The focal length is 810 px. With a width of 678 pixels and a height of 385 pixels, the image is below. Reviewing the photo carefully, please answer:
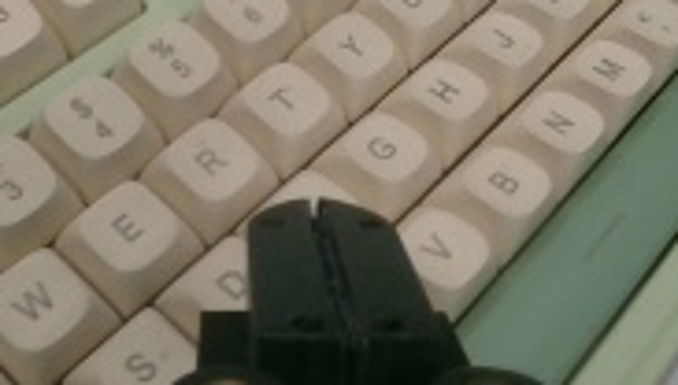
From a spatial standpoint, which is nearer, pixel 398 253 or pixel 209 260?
pixel 398 253

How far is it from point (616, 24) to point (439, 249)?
73mm

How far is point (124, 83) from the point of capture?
141 millimetres

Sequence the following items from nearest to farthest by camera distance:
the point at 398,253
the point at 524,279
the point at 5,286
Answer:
the point at 398,253, the point at 5,286, the point at 524,279

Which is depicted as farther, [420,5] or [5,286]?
[420,5]

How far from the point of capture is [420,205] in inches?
5.64

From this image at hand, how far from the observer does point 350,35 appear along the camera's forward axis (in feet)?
0.516

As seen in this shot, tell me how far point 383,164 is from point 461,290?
26 mm

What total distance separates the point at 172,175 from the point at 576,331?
0.229 ft

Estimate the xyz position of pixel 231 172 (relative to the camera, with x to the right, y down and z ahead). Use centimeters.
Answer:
(-1.9, -0.3, 13.6)

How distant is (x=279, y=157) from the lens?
14.2cm

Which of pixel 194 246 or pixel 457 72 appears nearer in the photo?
pixel 194 246

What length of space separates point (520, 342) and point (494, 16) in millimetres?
70

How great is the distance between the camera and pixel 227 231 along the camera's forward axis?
13.5cm

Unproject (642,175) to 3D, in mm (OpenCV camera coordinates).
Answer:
(53, -3, 152)

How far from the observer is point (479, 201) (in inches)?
5.55

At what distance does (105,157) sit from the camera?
130 mm

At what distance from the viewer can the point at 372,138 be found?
0.145 m

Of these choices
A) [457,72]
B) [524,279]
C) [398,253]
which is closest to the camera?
[398,253]

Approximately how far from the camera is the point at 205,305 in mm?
121

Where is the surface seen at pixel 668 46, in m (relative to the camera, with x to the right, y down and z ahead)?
(0.065, -0.029, 0.171)

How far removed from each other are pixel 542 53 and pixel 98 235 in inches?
3.75
